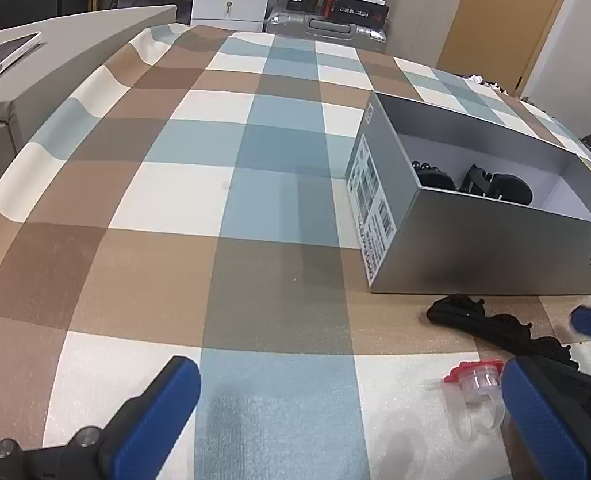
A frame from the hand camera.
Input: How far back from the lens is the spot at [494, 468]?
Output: about 10.7 centimeters
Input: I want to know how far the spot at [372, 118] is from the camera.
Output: about 18.2 centimeters
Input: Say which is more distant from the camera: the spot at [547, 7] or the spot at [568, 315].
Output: the spot at [547, 7]
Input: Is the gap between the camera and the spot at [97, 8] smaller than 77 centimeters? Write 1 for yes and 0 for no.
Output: 0
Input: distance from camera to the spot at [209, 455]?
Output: about 10.6 centimeters
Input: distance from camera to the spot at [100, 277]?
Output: about 15.2 centimeters
